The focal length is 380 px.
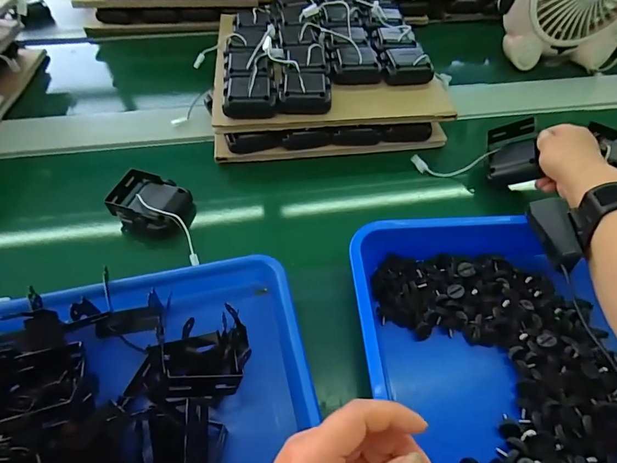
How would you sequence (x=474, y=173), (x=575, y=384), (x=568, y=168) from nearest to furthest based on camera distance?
(x=575, y=384), (x=568, y=168), (x=474, y=173)

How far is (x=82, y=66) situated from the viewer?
0.81 meters

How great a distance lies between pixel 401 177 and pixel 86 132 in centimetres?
56.0

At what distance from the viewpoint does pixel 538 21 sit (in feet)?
2.20

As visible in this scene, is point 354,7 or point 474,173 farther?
point 354,7

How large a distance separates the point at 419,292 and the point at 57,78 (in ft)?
2.67

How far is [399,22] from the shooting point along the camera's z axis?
0.66 meters

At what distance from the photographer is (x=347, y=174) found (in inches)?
23.68

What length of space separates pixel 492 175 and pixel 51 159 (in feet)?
2.33

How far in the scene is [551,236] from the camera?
1.177 feet

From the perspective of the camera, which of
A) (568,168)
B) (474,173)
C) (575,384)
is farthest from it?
(474,173)

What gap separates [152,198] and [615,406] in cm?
49.4

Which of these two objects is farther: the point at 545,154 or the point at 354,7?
the point at 354,7

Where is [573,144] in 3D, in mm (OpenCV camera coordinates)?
(289, -95, 418)

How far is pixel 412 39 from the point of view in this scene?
60.8 centimetres

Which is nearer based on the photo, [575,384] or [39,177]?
[575,384]

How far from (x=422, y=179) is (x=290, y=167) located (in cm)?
20.3

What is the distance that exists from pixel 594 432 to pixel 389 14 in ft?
2.15

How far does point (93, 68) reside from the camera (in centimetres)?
83.0

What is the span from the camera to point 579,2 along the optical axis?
640 millimetres

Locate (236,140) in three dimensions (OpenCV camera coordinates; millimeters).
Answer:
(-97, -124, 520)

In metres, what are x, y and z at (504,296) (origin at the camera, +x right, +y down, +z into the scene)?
(0.204, 0.068, 0.400)

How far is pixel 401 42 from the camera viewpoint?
60.5cm
